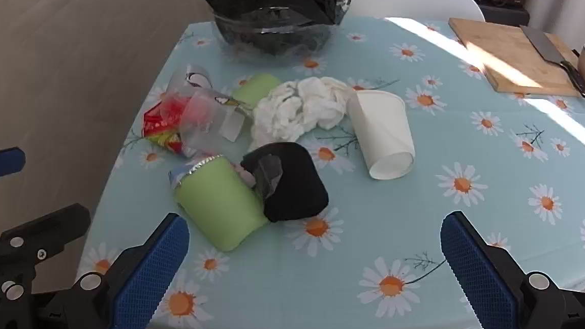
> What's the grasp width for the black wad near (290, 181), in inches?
2.5 in
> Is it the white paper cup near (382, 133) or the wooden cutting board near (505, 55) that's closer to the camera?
The white paper cup
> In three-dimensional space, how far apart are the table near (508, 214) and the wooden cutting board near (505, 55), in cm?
36.8 cm
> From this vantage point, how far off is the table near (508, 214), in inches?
12.1 in
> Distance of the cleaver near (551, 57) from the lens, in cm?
52.6 cm
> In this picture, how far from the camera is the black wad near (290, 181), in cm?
28.3 cm
